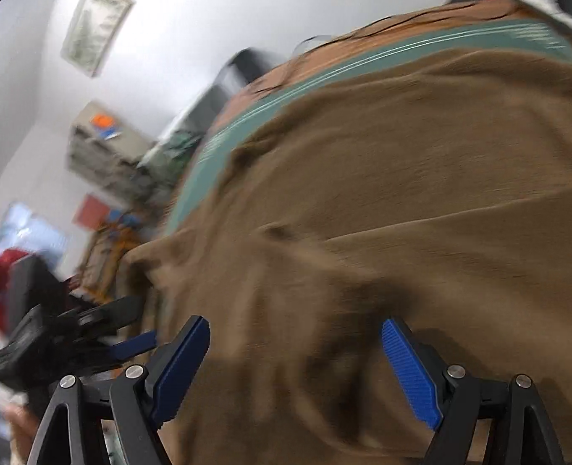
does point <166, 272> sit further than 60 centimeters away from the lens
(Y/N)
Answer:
N
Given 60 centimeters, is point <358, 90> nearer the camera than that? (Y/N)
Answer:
Y
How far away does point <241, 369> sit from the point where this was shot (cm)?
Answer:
It's 19.3 centimeters away.
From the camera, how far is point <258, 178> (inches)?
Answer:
Approximately 11.7 inches.
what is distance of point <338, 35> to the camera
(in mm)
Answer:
1418 millimeters from the camera.
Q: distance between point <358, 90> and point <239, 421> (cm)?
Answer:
34.4 centimeters
